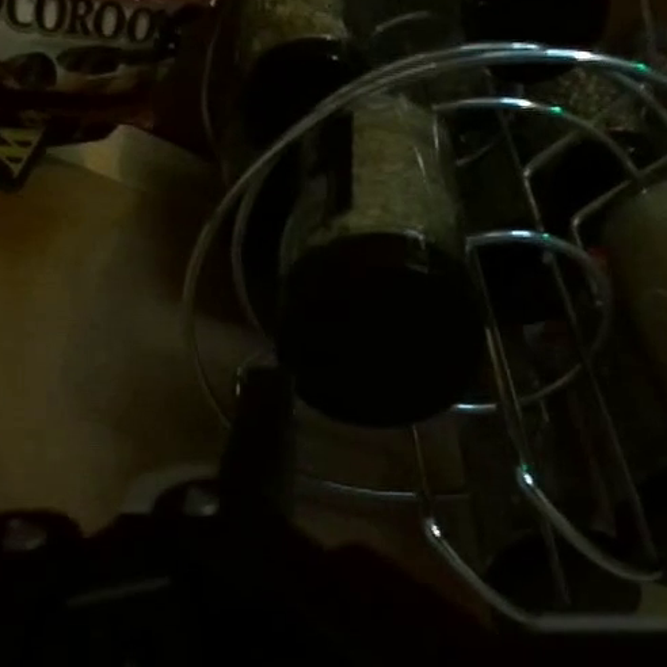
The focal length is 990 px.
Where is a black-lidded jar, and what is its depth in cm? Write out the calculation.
Pixel: (380, 332)
Opposite edges: (282, 280), (462, 247)
Apparent size = sqrt((462 - 282)^2 + (280 - 247)^2) = 183 px
Real size: about 4.0 cm
Depth = focal length * real size / apparent size = 990 * 4.0 / 183 = 21.6 cm
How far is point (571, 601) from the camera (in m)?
0.289
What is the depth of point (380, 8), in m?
0.372
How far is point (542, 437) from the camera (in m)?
0.313
